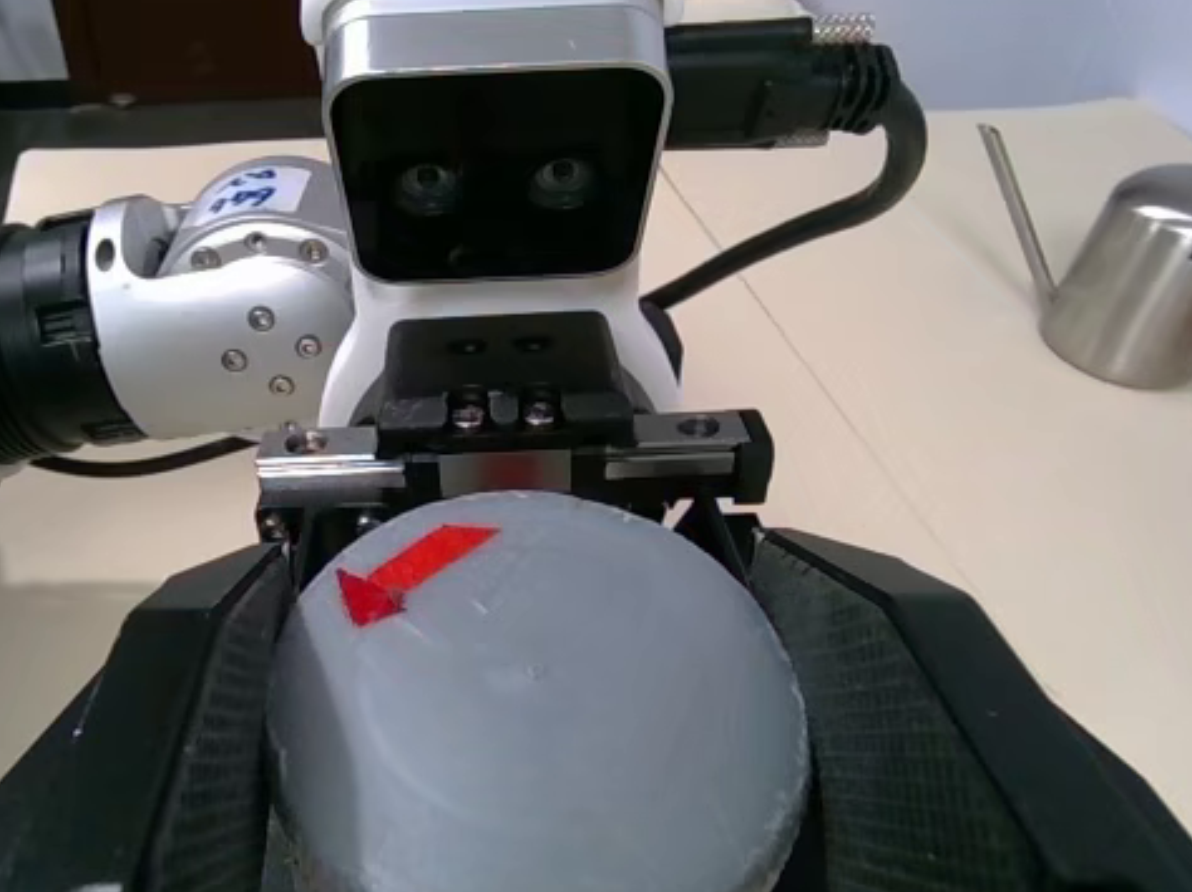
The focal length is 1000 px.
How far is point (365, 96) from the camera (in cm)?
12.5
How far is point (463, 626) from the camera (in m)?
0.088
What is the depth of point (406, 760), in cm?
7.8
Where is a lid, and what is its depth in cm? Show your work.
Position in the image: (539, 732)
Opposite edges: (275, 748), (805, 748)
Span in the image = 805 - 275 = 530 px
Real span ~ 4.4 cm
Depth = focal length * real span / span in the image = 1000 * 4.4 / 530 = 8.3 cm
